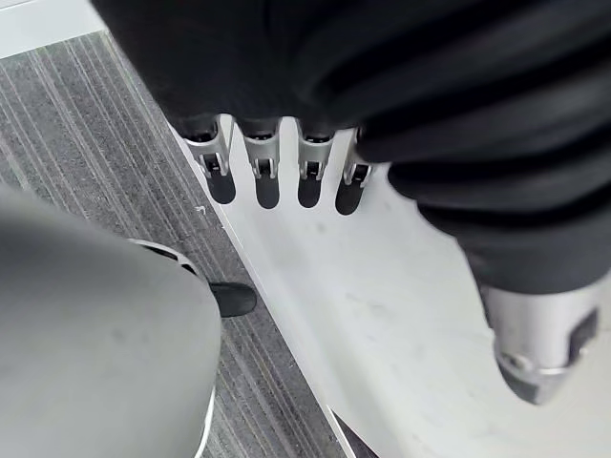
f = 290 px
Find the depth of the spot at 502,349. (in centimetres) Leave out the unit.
7.9
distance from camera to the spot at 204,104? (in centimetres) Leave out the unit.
8.5
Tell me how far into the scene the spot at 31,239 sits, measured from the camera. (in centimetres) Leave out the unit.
14.6
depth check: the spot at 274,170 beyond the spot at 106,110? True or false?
false
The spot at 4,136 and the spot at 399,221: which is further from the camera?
spot at 4,136
